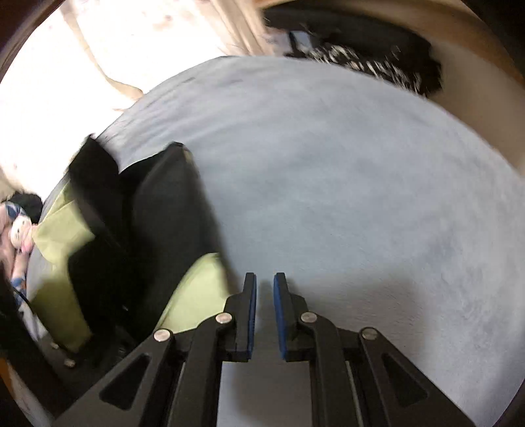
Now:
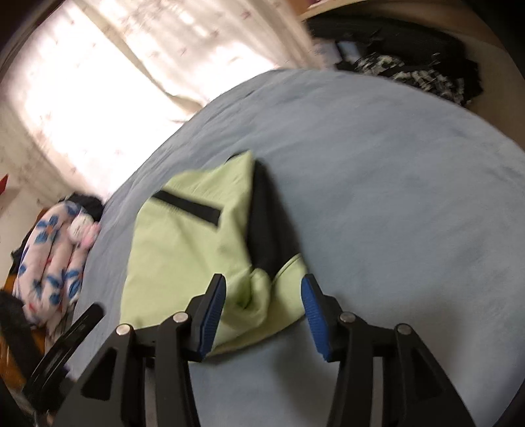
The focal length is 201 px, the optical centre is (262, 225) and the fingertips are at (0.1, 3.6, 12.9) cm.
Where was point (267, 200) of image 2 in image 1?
[190, 190]
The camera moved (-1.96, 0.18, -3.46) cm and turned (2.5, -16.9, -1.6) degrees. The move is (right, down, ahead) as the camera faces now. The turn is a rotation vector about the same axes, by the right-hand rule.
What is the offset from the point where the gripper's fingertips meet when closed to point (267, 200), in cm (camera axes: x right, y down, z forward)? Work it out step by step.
In image 1: (190, 190)
Lens distortion: too large to triangulate
Depth by eye ≈ 23.0 cm
Right of the camera = (x − centre x) × depth / focal length = (267 − 262) × 23.0 / 201 = 0.6 cm
Down from the camera = (y − centre y) × depth / focal length = (200 − 225) × 23.0 / 201 = -2.9 cm
Offset = (right, down, depth) − fingertips = (0.6, -2.9, 23.0) − (0.1, 3.6, 12.9) = (0.5, -6.5, 10.1) cm
If I closed now, would that point be between the fingertips? no
